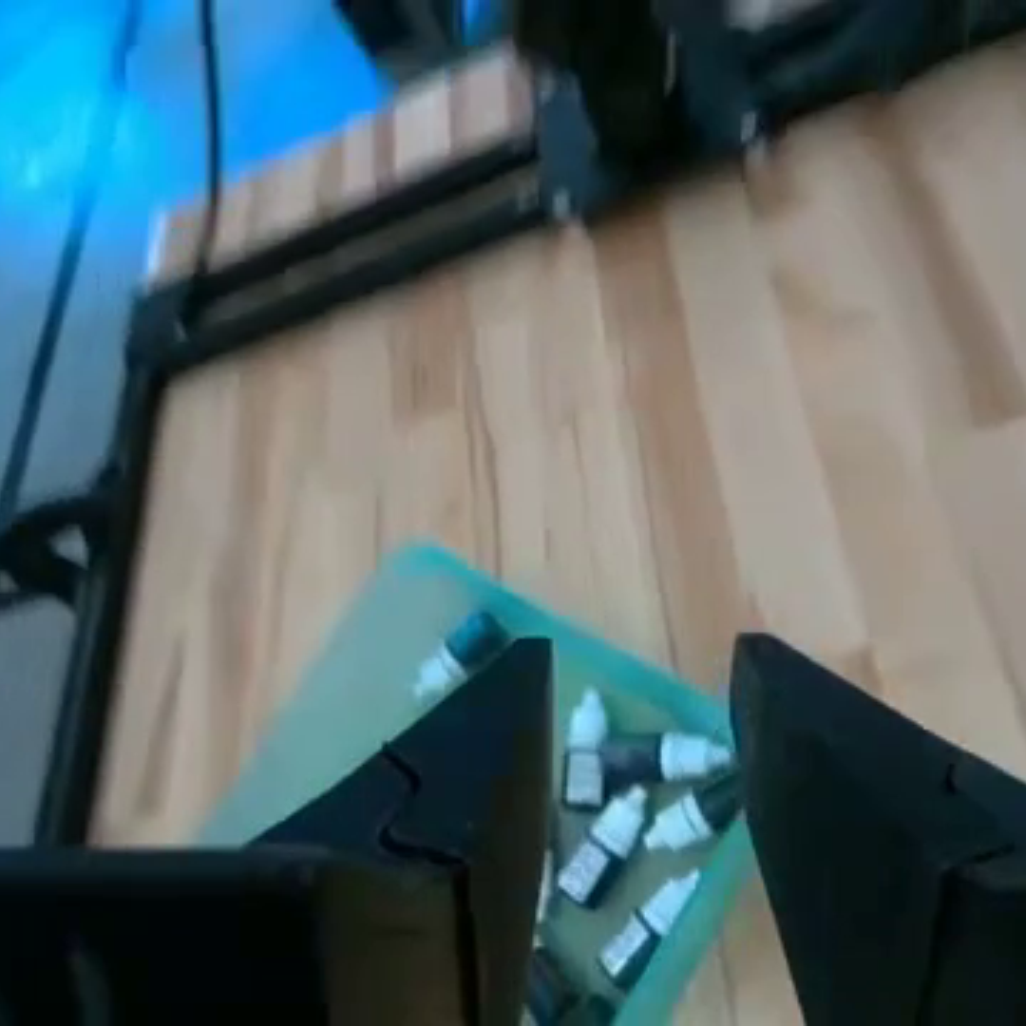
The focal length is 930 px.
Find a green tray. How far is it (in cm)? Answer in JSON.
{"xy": [351, 708], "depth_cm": 40.2}
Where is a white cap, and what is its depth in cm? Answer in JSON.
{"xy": [588, 736], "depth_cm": 37.9}
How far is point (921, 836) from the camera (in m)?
0.061
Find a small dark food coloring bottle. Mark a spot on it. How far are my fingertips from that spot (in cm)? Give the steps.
Where the fingertips would meet: pixel (650, 683), depth ≈ 11.0 cm
Small dark food coloring bottle: pixel (625, 956), depth ≈ 33.1 cm
Ahead = object depth - fingertip depth = 33.1 - 11.0 = 22.1 cm
Right of the fingertips ≈ 1.2 cm
Down from the fingertips ≈ 13.7 cm
Distance = sqrt(ahead^2 + right^2 + down^2) = sqrt(22.1^2 + 1.2^2 + 13.7^2) = 26.0 cm
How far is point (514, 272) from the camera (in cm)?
54.2
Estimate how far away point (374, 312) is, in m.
0.577
